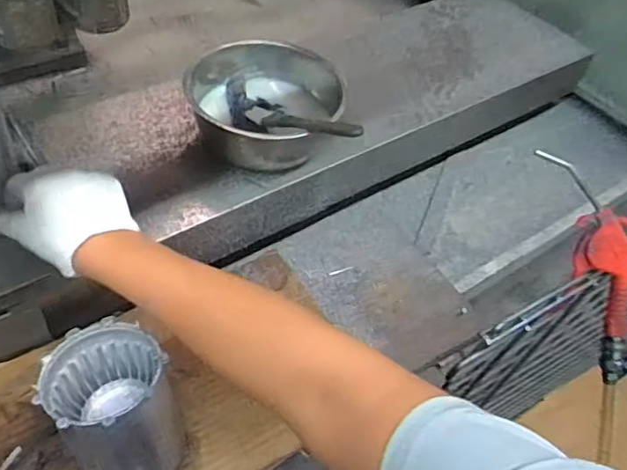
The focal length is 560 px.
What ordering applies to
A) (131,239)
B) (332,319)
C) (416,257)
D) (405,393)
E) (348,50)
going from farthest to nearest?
(348,50)
(416,257)
(332,319)
(131,239)
(405,393)

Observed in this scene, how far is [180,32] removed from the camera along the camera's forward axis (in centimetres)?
105.6

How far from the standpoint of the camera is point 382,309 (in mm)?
646

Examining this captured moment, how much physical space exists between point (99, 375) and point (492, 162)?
72.6 cm

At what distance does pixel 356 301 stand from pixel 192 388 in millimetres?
211

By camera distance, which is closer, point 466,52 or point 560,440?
point 466,52

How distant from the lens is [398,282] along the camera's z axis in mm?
674

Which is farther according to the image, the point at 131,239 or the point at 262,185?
the point at 262,185

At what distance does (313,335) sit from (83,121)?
47.4 centimetres

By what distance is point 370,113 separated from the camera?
0.77m

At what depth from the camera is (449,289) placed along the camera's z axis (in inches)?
26.91

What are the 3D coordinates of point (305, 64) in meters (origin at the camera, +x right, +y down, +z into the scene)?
(-0.011, -0.213, 0.700)

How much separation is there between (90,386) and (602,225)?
0.52 metres

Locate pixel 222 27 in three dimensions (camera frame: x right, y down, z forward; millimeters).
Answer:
(-175, -397, 1065)

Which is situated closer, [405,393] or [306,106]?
[405,393]

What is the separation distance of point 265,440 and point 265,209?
276mm

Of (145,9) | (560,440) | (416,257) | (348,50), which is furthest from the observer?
(560,440)

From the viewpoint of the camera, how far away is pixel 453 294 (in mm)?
679

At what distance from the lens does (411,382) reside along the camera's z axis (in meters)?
0.37

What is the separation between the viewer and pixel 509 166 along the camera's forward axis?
0.95 m

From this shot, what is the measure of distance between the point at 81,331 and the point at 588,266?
51.1 centimetres

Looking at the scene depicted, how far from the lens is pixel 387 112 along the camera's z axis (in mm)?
775

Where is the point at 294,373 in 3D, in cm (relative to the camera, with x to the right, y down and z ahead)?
(-1.3, 9.4, 38.1)
